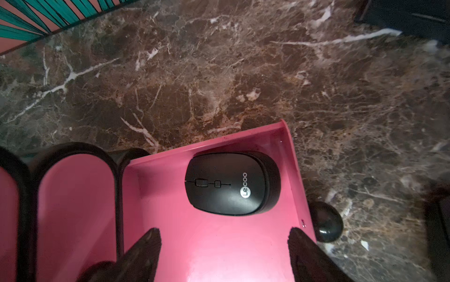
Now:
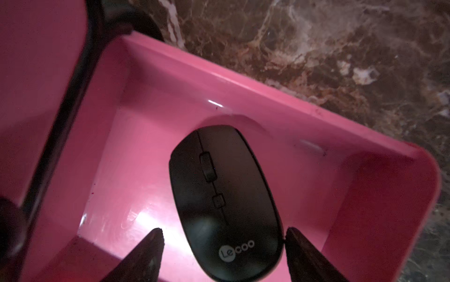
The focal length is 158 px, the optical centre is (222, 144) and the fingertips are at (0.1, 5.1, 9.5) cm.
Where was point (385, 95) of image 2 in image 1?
[270, 95]
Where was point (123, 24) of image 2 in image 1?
[125, 161]
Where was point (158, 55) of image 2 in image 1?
[148, 161]
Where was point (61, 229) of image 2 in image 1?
out of view
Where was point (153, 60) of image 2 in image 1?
[146, 164]
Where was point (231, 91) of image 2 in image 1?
[190, 152]
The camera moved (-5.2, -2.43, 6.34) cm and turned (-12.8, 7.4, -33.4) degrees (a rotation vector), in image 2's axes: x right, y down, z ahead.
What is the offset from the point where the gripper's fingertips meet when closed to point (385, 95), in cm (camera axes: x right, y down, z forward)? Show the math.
In image 1: (270, 95)
Lens distortion: small
With the camera's turn undone = (270, 95) rotated by (12.8, -7.4, 33.4) degrees = (282, 89)
Shift in x = 282 − 385 = -103 px
Pixels from centre = 282 − 222 = 60 px
Depth = (focal length × move right − pixels from centre × move ahead) / shift = (158 × (-5.2) − 60 × 6.34) / (-103) = (-821.6 − 380.4) / (-103) = -1202 / (-103) = 11.7 cm
Right of the camera = (x − centre x) × depth / focal length = (385 − 222) × 11.7 / 158 = 12.1 cm
Down from the camera = (y − centre y) × depth / focal length = (95 − 144) × 11.7 / 158 = -3.6 cm
Offset = (right, down, depth) − fingertips = (12.1, -3.6, 11.7) − (0.1, 5.1, 9.5) = (12.0, -8.7, 2.2) cm
Would the fingertips close on that exact spot? no
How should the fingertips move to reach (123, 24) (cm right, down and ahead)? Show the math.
In image 1: (125, 161)
Lens distortion: small, but non-square pixels can throw off triangulation
Estimated depth ≈ 7.9 cm
Right of the camera ≈ -5.0 cm
Down from the camera ≈ -5.6 cm
Offset = (right, down, depth) − fingertips = (-5.0, -5.6, 7.9) − (0.1, 5.1, 9.5) = (-5.1, -10.7, -1.6) cm
Would the fingertips close on that exact spot? no
